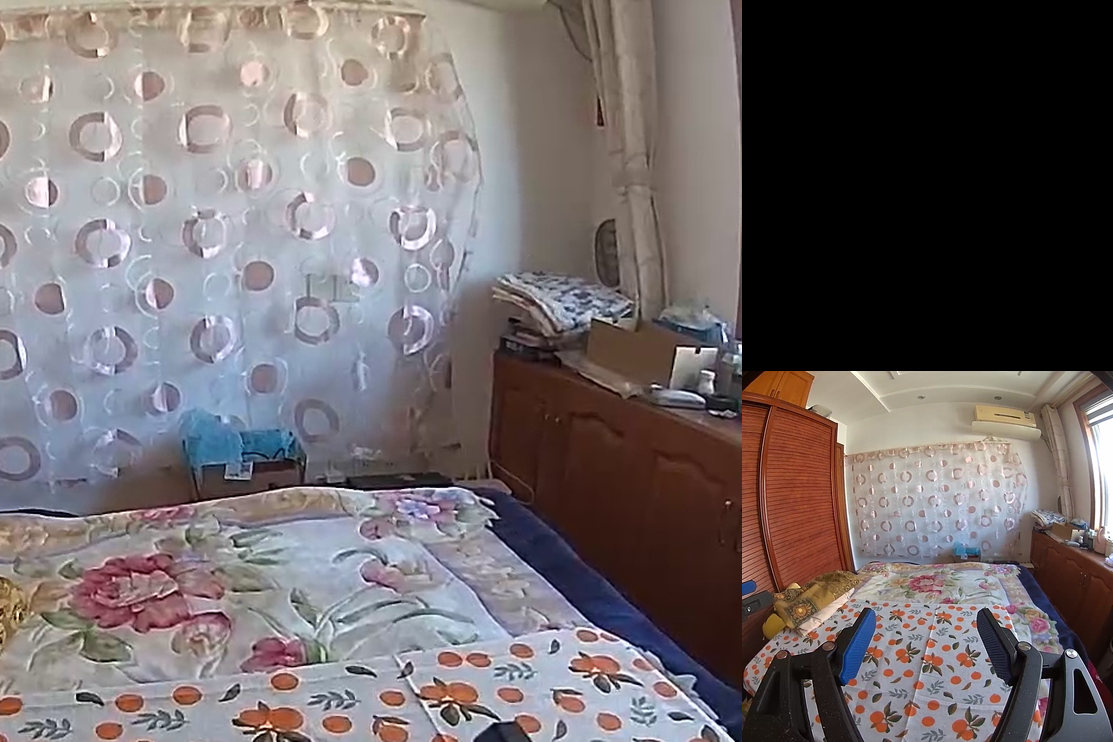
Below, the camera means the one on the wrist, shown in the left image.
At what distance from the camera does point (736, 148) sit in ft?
6.229

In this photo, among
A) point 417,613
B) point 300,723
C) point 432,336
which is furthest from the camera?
point 432,336

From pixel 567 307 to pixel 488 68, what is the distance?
84.0 cm

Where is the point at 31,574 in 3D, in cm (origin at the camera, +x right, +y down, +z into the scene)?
(-58.9, 34.0, 113.6)

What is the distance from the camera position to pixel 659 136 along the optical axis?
7.032 ft

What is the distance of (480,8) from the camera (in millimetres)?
2241

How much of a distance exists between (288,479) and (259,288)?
0.565m

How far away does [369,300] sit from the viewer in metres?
2.230

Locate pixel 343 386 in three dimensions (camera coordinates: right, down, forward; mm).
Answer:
(-83, 47, 2245)

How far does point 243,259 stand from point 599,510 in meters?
1.223

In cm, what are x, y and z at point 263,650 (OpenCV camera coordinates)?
(-14.7, 39.5, 97.1)

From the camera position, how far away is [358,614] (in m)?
1.098

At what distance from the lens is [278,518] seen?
145.2 cm

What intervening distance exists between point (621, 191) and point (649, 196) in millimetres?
92

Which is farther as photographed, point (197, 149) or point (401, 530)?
point (197, 149)

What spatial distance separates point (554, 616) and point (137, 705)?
0.849 meters

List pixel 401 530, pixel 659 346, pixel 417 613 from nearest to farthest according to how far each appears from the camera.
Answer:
pixel 417 613
pixel 401 530
pixel 659 346

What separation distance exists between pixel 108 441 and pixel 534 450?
1286mm

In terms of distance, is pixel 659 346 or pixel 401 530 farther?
pixel 659 346

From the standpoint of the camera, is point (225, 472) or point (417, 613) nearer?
point (417, 613)

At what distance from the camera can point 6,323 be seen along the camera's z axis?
187.3 cm

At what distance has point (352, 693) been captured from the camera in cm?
47.7

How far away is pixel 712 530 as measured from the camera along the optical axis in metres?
1.552
